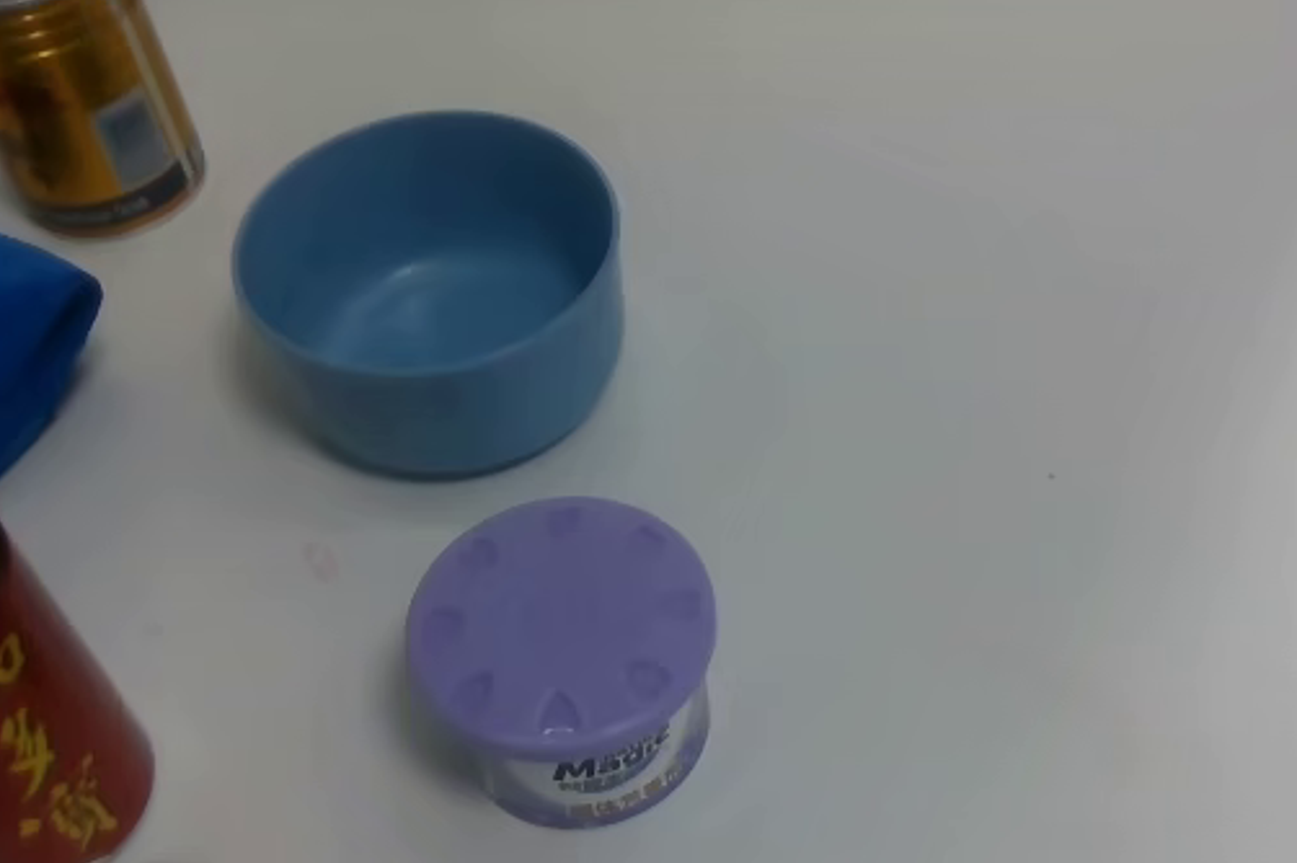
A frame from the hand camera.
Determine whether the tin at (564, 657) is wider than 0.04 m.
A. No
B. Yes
B
